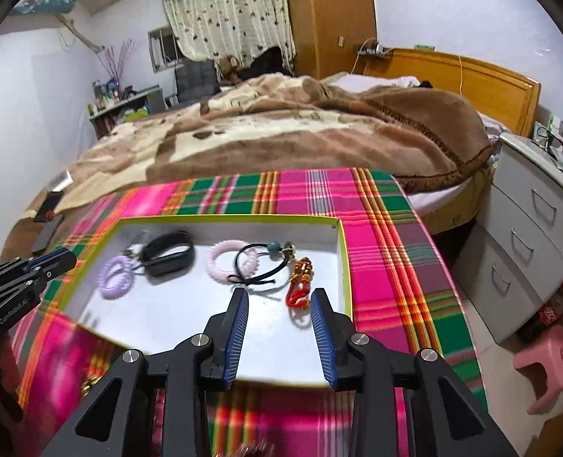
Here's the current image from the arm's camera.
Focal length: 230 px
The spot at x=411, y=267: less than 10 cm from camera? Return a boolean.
false
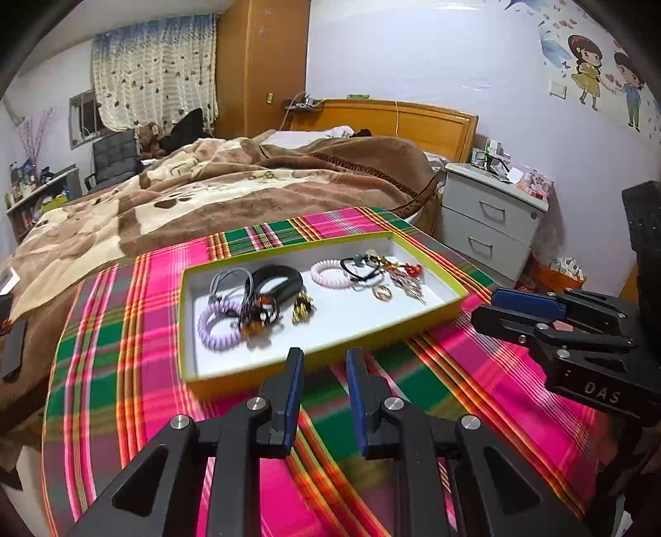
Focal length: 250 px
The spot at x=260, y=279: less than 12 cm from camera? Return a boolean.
false
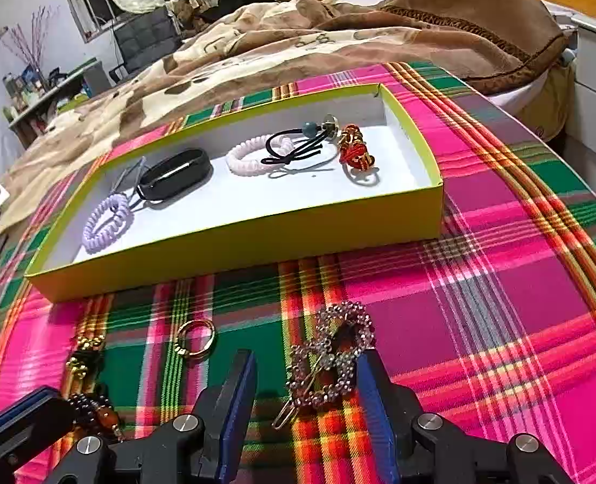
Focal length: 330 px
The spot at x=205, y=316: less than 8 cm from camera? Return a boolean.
false
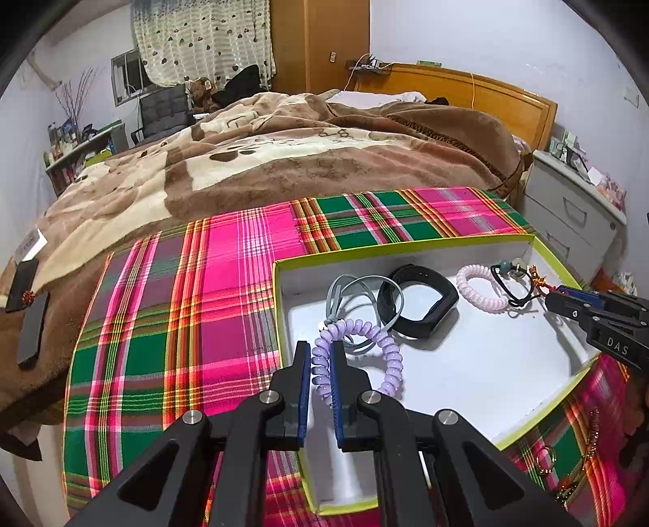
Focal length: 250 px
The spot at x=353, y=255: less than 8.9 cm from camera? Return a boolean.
false
